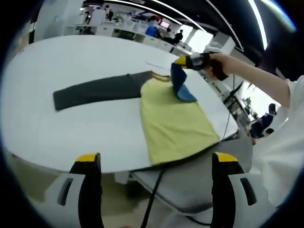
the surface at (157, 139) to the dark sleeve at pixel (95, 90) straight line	10 in.
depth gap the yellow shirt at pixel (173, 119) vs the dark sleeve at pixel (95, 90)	3 in.
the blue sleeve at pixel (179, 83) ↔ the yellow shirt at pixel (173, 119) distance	6 in.
